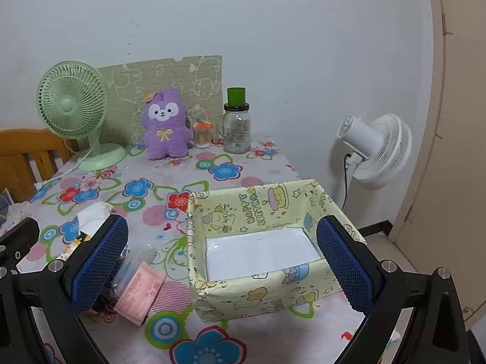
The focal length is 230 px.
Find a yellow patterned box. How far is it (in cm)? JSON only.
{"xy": [220, 213], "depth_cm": 32.4}
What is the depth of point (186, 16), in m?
0.623
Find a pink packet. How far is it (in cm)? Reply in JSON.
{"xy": [134, 305], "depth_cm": 22.4}
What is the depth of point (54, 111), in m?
0.472
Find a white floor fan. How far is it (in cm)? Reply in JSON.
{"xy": [380, 146], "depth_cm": 63.8}
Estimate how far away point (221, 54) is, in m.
0.685
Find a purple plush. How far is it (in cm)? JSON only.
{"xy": [168, 134], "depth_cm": 63.5}
